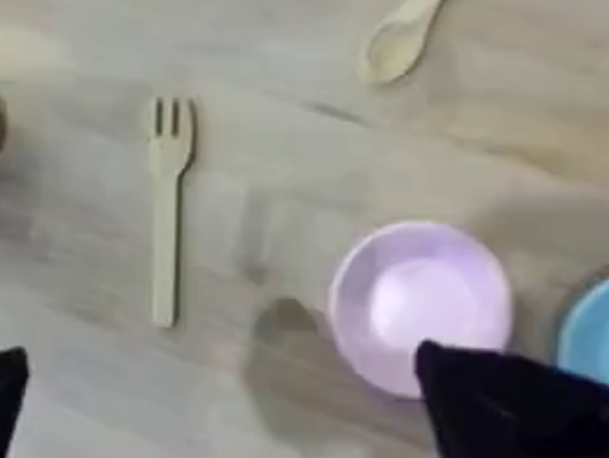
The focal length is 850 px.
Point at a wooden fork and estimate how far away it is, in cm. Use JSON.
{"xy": [169, 113], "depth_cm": 42.1}
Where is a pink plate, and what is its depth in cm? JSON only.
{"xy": [418, 293], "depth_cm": 38.4}
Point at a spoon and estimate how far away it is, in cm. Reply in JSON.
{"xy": [397, 40], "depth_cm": 38.8}
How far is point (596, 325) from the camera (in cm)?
36.3
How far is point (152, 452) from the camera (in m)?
0.429
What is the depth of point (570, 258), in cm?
37.2
